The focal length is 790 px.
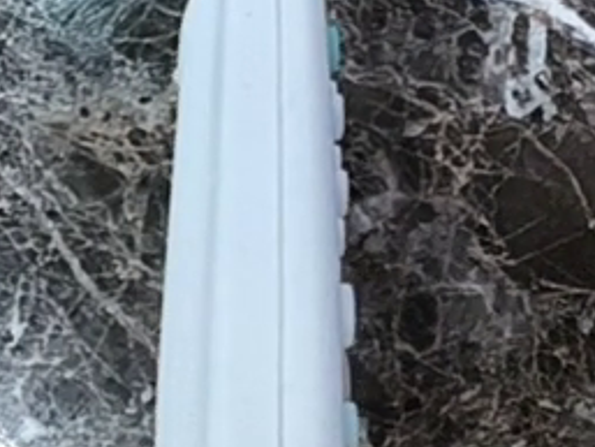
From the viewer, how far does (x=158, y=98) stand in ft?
0.502

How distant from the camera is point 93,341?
0.152 m

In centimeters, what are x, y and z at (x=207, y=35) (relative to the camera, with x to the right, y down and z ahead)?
(-1.2, -2.5, 10.5)

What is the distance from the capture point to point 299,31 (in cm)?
9.6

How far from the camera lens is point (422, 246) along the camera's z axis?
151 mm

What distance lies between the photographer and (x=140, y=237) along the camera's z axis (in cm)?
15.2

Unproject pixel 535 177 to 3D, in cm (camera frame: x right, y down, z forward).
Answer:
(4.7, -0.8, 15.0)

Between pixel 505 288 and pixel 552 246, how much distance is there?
0.012 m

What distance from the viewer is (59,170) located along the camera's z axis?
0.153 m

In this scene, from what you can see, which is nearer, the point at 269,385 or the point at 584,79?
the point at 269,385

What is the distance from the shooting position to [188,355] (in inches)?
3.34

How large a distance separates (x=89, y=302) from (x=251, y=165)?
77 millimetres

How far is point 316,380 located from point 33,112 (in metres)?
0.102

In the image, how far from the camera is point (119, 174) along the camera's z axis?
0.153 m

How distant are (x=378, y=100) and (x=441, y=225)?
27mm

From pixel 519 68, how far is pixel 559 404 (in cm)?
6.7

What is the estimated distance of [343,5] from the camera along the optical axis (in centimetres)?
15.3

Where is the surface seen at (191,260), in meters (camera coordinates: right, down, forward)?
(-0.012, 0.004, 0.091)

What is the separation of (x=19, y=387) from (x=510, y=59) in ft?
0.388
